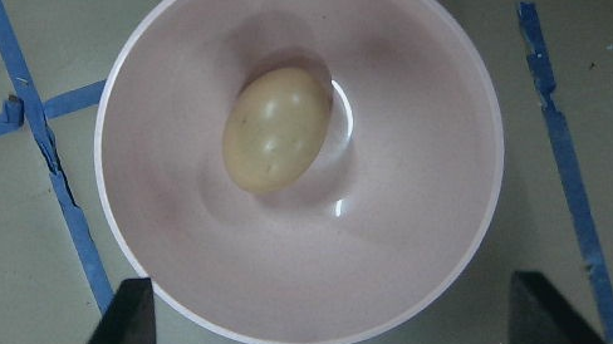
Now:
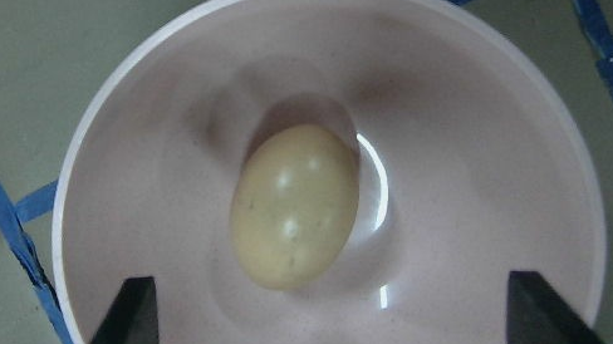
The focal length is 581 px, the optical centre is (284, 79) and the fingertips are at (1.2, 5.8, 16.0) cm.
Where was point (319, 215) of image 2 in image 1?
[294, 137]
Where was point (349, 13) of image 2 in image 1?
out of view
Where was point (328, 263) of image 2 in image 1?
[296, 175]
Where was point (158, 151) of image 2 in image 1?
[175, 74]
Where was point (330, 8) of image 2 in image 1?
out of view
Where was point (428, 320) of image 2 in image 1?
[367, 233]
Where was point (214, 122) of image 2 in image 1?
[221, 56]
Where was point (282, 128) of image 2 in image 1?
[275, 67]
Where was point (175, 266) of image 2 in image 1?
[175, 165]
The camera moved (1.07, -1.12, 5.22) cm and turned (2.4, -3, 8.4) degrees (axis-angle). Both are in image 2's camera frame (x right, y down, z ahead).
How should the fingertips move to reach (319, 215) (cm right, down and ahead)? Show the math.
Same point in image 1: (294, 137)
Lens distortion: small
Corrected for the turn = (294, 137) rotated by (-2.4, 3, -8.4) degrees = (335, 157)
Parallax in y = 157 - 215 = -58 px
Pixels from centre = 157 - 79 = 78 px
Depth = (focal length · move down - pixels from centre · move ahead) / parallax = (581 · (-1.12) - 78 · 5.22) / (-58) = (-650.72 - 407.16) / (-58) = -1057.88 / (-58) = 18.2 cm
Right of the camera = (x - centre x) · depth / focal length = (319 - 284) · 18.2 / 581 = 1.1 cm
Down from the camera = (y - centre y) · depth / focal length = (215 - 79) · 18.2 / 581 = 4.3 cm
From the fingertips = (right, down, depth) - fingertips = (1.1, 4.3, 18.2) - (1.2, 5.8, 16.0) = (-0.1, -1.5, 2.2) cm
Between the fingers? no
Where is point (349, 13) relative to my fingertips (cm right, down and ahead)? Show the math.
Same point in image 1: out of view, so can't triangulate
Depth by eye ≈ 16.3 cm
Right of the camera = (x - centre x) · depth / focal length = (349 - 284) · 16.3 / 581 = 1.8 cm
Down from the camera = (y - centre y) · depth / focal length = (13 - 79) · 16.3 / 581 = -1.9 cm
From the fingertips = (right, down, depth) - fingertips = (1.8, -1.9, 16.3) - (1.2, 5.8, 16.0) = (0.6, -7.7, 0.3) cm
Between the fingers? no
